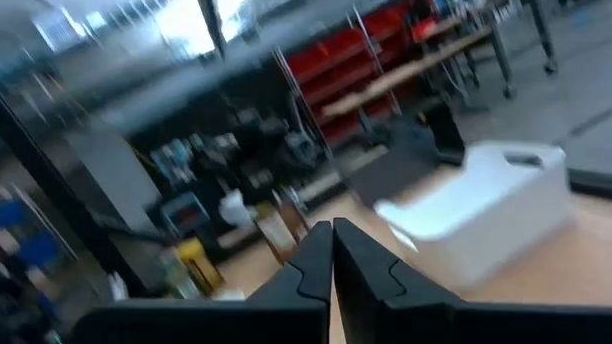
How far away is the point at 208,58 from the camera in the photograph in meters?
3.399

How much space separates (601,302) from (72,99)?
401.2 centimetres

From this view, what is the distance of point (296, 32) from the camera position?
3541 mm

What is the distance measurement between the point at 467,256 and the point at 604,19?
5.392 m

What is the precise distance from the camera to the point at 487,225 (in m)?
0.324

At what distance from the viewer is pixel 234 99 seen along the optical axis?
11.579ft

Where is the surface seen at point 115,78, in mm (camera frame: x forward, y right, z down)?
(3252, -1929, -946)

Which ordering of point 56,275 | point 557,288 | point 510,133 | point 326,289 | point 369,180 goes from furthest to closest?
1. point 56,275
2. point 510,133
3. point 369,180
4. point 557,288
5. point 326,289

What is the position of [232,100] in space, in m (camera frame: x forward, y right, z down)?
(3.525, -0.798, -0.776)

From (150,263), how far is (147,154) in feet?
9.517

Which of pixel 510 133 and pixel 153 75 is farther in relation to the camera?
pixel 153 75

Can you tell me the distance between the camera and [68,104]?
3218 millimetres

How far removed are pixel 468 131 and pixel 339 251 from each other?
3.607 metres

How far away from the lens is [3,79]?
3.059m

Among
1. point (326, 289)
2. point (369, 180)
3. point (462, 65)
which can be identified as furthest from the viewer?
point (462, 65)

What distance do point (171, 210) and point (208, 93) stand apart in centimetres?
141.7

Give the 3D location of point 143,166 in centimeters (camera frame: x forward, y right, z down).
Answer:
(335.0, -169.3, -5.6)

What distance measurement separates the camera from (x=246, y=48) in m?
3.464

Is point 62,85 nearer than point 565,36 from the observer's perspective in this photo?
Yes

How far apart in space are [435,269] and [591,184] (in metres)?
0.218

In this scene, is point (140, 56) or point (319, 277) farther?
point (140, 56)

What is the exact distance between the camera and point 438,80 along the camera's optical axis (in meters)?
4.050

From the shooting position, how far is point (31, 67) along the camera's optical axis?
121.73 inches
